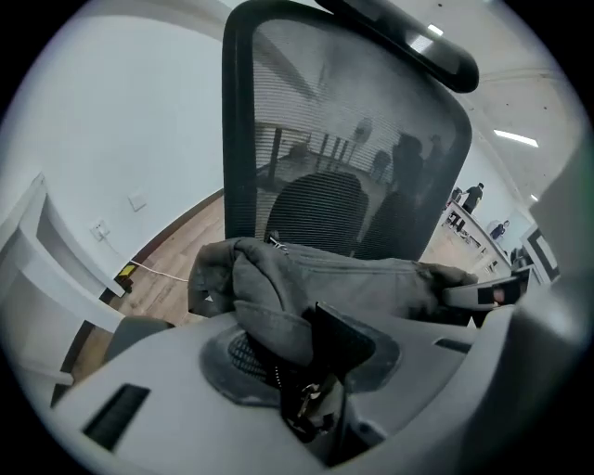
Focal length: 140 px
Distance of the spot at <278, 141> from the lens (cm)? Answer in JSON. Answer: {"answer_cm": 15.2}
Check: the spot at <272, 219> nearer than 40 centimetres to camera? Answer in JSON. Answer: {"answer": true}
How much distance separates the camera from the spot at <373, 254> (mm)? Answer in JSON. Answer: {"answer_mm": 261}
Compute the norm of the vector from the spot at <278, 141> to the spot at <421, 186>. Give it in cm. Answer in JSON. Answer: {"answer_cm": 27.3}
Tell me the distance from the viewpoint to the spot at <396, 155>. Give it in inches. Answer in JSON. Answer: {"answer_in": 7.2}
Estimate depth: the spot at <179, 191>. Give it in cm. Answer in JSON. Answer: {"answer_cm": 77.3}
